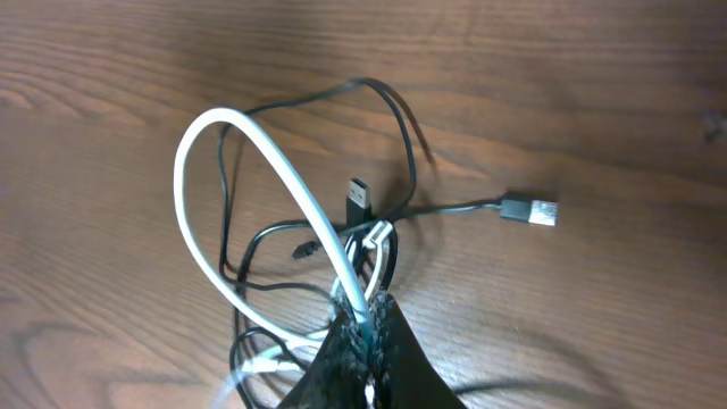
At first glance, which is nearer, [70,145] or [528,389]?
[528,389]

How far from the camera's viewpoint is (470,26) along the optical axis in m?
0.232

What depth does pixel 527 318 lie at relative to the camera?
0.659 ft

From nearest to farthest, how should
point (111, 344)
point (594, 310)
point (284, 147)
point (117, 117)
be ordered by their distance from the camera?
point (594, 310) < point (284, 147) < point (111, 344) < point (117, 117)

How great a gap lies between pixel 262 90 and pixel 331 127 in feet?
0.221

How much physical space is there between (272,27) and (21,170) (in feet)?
0.988

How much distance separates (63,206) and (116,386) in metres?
0.172

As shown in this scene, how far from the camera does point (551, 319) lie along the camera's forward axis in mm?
197

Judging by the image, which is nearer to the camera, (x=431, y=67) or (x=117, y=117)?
(x=431, y=67)

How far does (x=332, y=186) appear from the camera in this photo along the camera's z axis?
0.249 metres

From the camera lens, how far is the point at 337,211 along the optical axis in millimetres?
245

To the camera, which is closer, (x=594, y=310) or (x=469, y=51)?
(x=594, y=310)

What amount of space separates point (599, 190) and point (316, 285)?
0.176 meters

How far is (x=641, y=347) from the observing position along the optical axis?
182mm

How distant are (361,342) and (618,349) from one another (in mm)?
181

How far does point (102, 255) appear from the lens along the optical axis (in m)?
0.313

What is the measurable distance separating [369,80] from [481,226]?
0.122 metres

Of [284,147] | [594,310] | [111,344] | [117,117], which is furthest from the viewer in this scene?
[117,117]

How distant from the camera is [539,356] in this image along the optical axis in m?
0.197

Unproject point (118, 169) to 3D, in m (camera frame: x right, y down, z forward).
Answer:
(-0.211, -0.029, 0.320)

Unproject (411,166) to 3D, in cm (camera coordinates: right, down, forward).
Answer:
(3.2, -2.3, 23.2)

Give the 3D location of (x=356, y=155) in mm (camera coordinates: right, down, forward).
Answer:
(-3, -32, 247)

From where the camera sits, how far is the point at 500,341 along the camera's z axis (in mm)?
204
